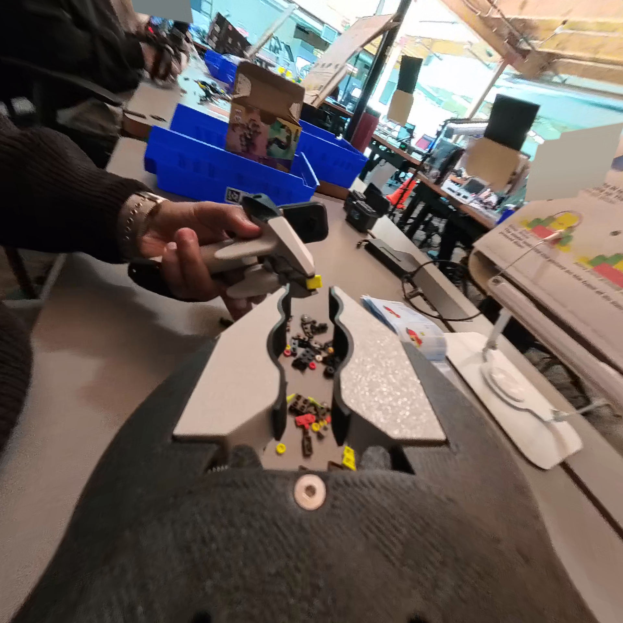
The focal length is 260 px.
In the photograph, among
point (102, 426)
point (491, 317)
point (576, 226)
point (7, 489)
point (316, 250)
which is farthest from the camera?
point (491, 317)

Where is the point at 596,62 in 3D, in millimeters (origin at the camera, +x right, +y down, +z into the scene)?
(5010, -4378, 4589)

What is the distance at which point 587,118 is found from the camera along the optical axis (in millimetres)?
4506

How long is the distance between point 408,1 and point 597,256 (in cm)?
157.6

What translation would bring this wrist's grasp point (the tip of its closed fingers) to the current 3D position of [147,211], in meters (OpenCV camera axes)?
(-0.154, -0.079, 0.092)

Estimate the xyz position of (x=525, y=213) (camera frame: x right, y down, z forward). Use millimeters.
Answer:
(303, -140, 371)

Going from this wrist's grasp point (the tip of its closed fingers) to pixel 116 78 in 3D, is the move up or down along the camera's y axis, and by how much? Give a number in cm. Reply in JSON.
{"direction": "up", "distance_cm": 66.8}

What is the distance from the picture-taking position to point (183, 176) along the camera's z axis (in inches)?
17.81

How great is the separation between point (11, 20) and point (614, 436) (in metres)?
3.42

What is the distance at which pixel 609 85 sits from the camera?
14.580 ft

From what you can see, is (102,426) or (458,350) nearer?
(102,426)

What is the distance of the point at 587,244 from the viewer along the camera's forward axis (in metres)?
0.32

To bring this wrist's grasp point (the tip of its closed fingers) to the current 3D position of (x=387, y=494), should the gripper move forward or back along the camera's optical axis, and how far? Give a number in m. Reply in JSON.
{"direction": "back", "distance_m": 0.103}

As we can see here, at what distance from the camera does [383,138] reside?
2448mm

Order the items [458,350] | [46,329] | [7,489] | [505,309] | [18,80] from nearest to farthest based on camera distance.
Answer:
[7,489] → [46,329] → [505,309] → [458,350] → [18,80]

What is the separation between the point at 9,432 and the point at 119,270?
193mm

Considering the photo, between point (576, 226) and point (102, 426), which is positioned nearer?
point (102, 426)

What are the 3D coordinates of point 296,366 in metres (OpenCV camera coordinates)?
(-0.017, 0.063, 0.303)

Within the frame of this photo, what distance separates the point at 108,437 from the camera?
0.634 feet

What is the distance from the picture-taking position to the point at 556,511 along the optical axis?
11.81 inches

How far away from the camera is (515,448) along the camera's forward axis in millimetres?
347

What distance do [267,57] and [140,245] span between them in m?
5.88

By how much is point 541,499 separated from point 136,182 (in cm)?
55.7

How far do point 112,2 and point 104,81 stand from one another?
0.31m

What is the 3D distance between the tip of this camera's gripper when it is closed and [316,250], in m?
0.39

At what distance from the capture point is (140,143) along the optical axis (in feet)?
1.87

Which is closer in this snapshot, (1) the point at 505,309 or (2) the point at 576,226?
(2) the point at 576,226
